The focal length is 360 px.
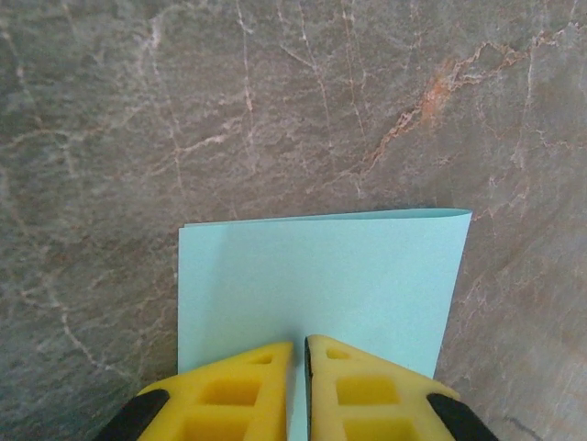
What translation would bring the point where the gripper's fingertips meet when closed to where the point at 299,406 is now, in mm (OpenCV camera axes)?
(2, 17, 7)

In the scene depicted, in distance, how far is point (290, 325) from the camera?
92 millimetres

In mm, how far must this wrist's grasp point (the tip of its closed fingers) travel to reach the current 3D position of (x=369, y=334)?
30

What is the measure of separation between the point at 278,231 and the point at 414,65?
5.9 cm

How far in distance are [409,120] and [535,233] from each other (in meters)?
0.121

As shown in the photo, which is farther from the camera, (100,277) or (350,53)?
(350,53)

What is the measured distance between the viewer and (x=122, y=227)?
0.204 ft

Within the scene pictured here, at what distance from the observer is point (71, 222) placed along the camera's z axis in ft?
0.188

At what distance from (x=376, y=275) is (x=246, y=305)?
4.3 centimetres

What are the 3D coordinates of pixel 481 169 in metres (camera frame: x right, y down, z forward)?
(0.070, -0.019, 0.131)

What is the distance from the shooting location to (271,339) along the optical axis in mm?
89

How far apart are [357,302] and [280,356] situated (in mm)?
34

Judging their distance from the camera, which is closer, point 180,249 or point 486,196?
point 180,249

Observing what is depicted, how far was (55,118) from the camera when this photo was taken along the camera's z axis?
5.3cm

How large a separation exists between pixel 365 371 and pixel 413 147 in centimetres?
6.5

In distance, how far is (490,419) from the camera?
7.86 inches

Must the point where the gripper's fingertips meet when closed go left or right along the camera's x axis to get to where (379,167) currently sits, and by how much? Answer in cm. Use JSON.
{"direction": "right", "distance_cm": 2.3}

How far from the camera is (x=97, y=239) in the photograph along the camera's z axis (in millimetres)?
60

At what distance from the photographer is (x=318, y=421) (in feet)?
0.187

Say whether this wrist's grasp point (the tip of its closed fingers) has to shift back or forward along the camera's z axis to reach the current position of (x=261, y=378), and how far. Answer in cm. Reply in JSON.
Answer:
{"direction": "back", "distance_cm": 2.4}

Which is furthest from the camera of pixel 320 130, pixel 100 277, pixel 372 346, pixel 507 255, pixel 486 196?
pixel 507 255

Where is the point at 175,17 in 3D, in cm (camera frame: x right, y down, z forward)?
(-1.9, -3.4, 6.0)

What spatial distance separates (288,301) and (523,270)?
0.485ft

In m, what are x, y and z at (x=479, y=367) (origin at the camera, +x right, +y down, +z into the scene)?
(0.092, 0.071, 0.173)

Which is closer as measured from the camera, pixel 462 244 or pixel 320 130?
pixel 320 130

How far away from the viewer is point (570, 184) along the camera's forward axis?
0.192 m

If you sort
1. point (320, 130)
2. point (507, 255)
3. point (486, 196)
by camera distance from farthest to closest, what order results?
point (507, 255) → point (486, 196) → point (320, 130)
